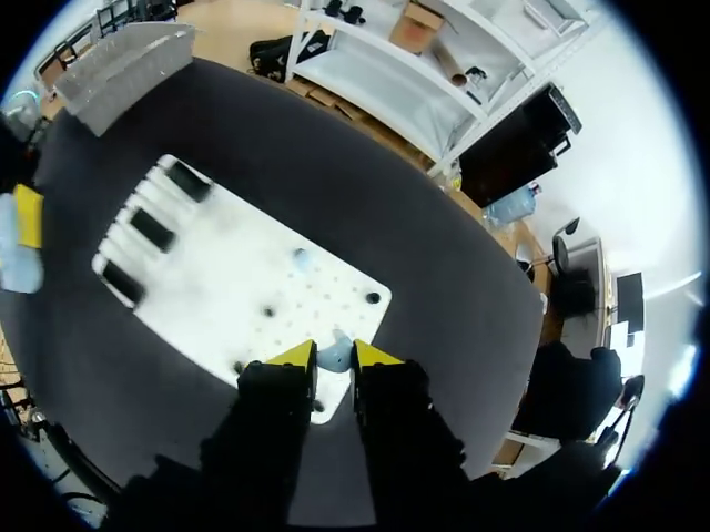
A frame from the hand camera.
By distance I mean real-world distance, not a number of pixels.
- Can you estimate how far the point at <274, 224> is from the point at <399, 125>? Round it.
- About 1.28 m
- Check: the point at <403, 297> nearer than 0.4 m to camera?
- Yes
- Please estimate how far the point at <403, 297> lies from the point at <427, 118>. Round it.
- About 1.52 m
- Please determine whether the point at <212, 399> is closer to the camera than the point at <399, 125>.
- Yes
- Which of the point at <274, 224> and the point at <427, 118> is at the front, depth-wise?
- The point at <274, 224>
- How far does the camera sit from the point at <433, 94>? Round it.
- About 1.27 m
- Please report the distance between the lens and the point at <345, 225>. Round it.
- About 0.25 m
